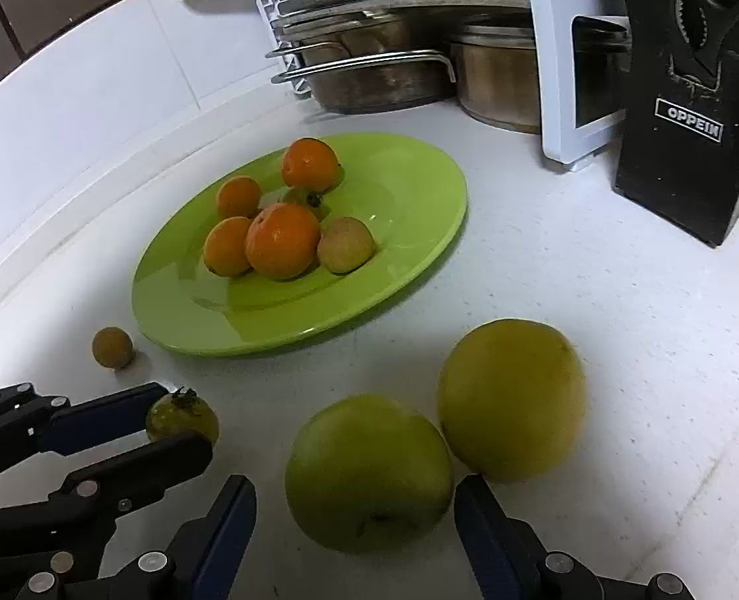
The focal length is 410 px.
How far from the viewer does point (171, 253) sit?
10.40 inches

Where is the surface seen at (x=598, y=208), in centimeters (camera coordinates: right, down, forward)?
(14.0, -6.2, 22.0)

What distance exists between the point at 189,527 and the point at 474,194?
23.9 centimetres

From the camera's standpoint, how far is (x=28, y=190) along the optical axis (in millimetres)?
374

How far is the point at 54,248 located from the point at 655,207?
2.049 ft

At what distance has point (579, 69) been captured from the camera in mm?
215

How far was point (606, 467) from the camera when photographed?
118 millimetres

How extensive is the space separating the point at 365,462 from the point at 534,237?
0.543 feet

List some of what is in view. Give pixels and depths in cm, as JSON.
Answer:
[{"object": "green apple", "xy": [369, 473], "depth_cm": 9.4}]

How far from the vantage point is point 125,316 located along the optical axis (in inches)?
9.98

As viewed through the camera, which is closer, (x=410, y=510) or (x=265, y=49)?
(x=410, y=510)

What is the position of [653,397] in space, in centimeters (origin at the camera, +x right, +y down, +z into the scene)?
(11.4, 3.3, 13.0)

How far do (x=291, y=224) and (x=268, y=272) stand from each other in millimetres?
29

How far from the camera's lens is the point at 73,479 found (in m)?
0.089

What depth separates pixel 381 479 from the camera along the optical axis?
94 mm

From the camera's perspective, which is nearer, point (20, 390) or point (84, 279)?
point (20, 390)

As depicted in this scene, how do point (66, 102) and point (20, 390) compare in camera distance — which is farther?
point (66, 102)

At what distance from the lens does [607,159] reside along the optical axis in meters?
0.259
